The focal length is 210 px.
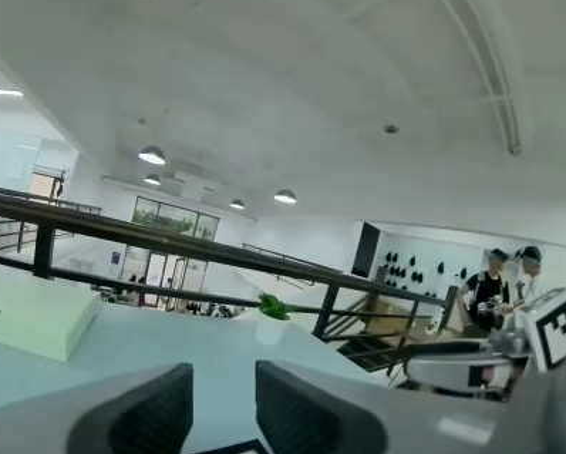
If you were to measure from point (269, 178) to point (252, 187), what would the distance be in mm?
799

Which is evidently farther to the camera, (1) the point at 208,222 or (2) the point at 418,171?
(1) the point at 208,222

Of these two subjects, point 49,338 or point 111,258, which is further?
point 111,258

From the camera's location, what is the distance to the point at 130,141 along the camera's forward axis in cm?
417.6

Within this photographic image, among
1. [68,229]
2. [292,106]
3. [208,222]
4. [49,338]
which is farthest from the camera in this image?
[208,222]

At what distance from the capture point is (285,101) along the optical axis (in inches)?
133.86

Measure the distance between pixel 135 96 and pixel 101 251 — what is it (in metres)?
4.24

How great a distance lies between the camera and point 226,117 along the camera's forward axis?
3834 mm

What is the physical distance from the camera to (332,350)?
71.9 cm

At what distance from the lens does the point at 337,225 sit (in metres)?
5.03

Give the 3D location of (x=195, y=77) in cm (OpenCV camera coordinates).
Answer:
(-120.9, -237.9, 286.7)

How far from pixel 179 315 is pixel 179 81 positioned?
3.73 m

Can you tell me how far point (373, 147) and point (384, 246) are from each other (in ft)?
9.04

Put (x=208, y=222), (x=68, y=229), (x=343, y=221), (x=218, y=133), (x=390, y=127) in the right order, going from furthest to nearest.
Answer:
(x=208, y=222) > (x=343, y=221) > (x=218, y=133) > (x=390, y=127) > (x=68, y=229)

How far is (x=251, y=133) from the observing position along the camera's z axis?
4271 millimetres

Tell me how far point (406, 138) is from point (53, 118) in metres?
5.54

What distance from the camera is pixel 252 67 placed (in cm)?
275.0

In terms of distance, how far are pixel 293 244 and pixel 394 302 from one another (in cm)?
281.2

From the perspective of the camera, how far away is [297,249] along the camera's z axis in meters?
5.64

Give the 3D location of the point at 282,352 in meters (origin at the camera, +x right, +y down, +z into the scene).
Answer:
(0.012, 0.376, 0.590)

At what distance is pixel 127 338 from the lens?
366 millimetres

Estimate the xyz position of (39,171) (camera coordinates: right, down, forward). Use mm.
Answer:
(-4615, -1357, 2510)

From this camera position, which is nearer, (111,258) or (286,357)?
(286,357)
